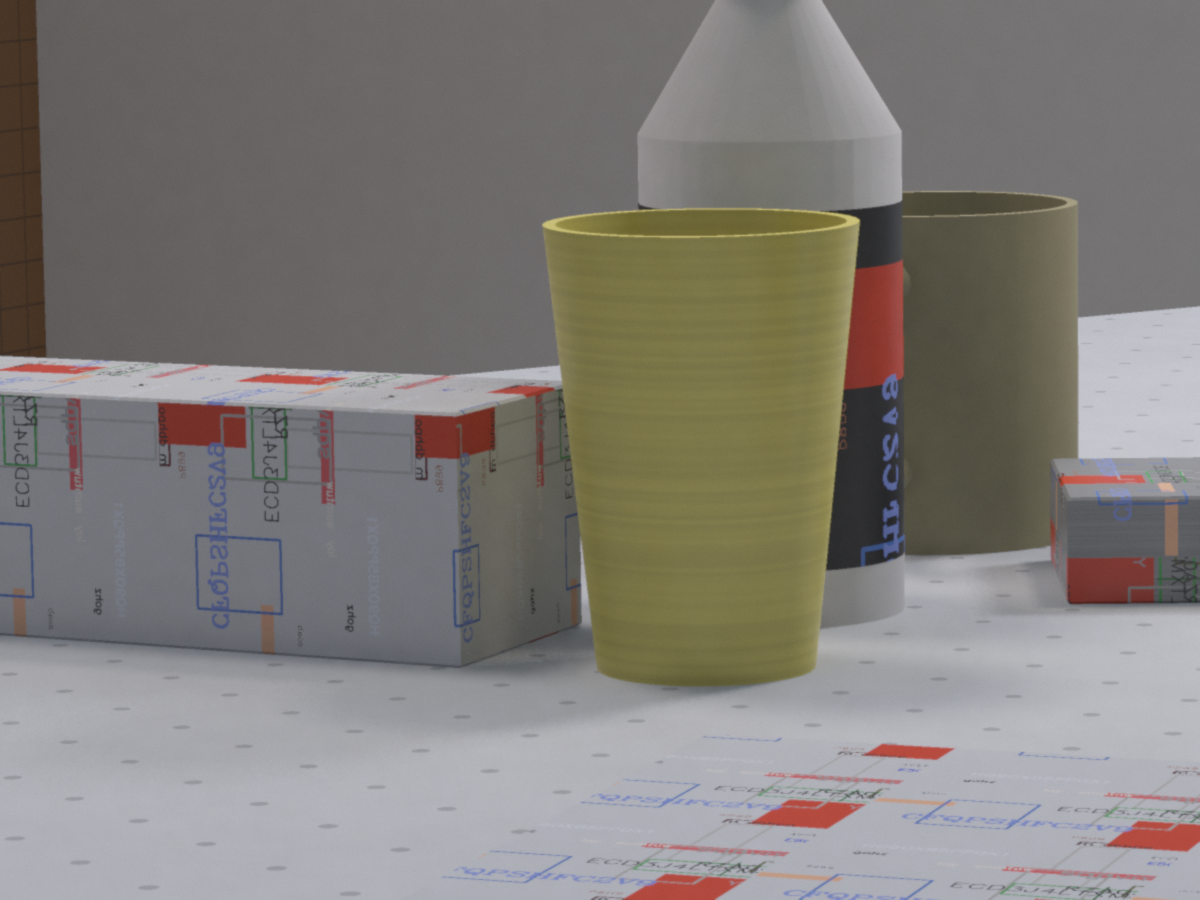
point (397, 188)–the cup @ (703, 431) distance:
14 feet
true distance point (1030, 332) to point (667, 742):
1 foot
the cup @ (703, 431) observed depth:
4 feet
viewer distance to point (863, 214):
4 feet
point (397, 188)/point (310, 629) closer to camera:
point (310, 629)
